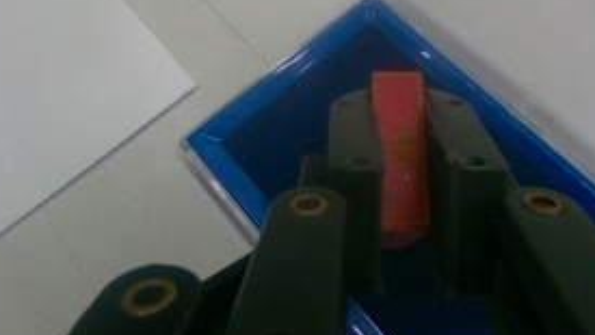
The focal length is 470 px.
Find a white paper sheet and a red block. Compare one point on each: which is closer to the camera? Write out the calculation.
White paper sheet: pixel (37, 74), depth ~ 18.1 cm
Red block: pixel (397, 87), depth ~ 10.6 cm
Comparison: 10.6 < 18.1
Closer to the camera: red block
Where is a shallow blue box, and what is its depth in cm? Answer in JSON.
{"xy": [247, 148], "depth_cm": 15.0}
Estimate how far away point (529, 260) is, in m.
0.06
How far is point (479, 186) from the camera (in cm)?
7.5
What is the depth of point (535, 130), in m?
0.15
